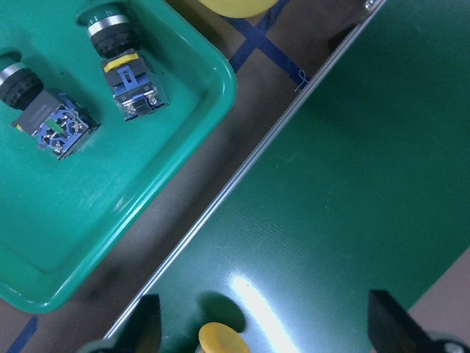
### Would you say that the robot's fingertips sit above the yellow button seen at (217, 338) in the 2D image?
yes

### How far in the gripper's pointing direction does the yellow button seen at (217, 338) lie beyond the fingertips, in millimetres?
around 50mm

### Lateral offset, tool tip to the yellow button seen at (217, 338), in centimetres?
left 2.4cm

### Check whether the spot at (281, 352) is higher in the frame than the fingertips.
no

